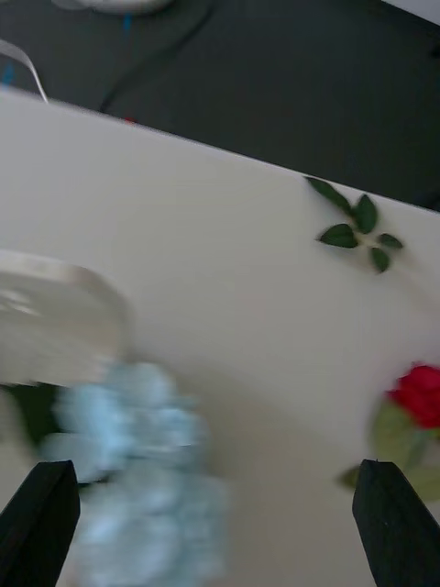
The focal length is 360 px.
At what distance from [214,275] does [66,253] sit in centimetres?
15.1

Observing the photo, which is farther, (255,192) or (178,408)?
(255,192)

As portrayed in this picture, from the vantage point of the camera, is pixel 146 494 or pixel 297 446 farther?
pixel 297 446

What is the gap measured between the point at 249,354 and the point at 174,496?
17.4 cm

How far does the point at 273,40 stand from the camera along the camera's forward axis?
4.762 feet

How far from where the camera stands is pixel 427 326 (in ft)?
1.445

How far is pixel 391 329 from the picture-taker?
427 millimetres

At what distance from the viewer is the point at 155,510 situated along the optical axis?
8.65 inches

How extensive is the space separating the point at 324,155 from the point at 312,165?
0.261 feet

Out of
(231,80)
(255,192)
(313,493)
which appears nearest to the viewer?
(313,493)

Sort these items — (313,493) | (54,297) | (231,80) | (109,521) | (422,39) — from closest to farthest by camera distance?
(109,521)
(54,297)
(313,493)
(231,80)
(422,39)

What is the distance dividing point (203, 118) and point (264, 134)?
0.773 ft

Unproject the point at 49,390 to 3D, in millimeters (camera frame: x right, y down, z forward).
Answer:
(-146, 84, 310)

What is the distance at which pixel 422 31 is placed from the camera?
5.527ft

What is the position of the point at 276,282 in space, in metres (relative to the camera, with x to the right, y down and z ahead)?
(0.065, -0.012, 0.402)

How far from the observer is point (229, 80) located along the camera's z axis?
1356mm

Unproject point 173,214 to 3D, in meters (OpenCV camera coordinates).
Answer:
(-0.048, -0.086, 0.389)

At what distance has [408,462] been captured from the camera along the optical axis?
1.296ft

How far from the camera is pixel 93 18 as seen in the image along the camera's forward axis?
1273mm

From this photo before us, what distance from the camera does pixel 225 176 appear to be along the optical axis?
1.359 ft

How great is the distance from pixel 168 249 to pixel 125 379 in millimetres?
151

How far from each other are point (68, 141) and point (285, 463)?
403 millimetres

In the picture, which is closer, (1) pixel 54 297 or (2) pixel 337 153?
(1) pixel 54 297
